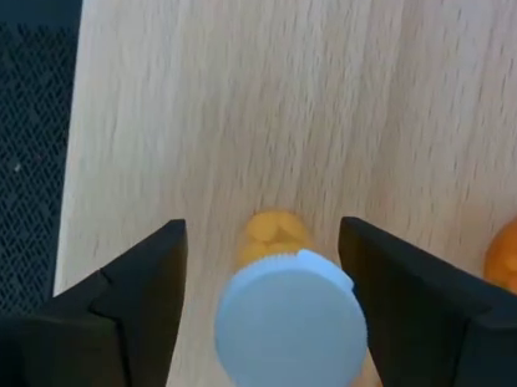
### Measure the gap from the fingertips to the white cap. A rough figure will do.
around 4 cm

